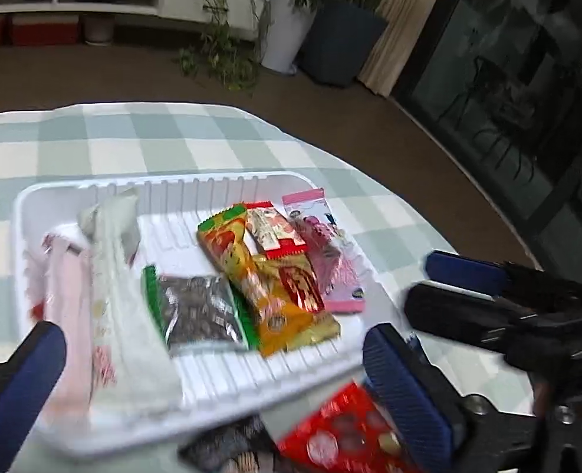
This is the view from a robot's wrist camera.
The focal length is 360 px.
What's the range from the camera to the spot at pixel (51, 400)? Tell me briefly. About 5.7 inches from the camera.
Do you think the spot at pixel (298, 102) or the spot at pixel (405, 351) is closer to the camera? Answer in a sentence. The spot at pixel (405, 351) is in front.
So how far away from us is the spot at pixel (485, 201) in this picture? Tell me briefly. 80.6 inches from the camera.
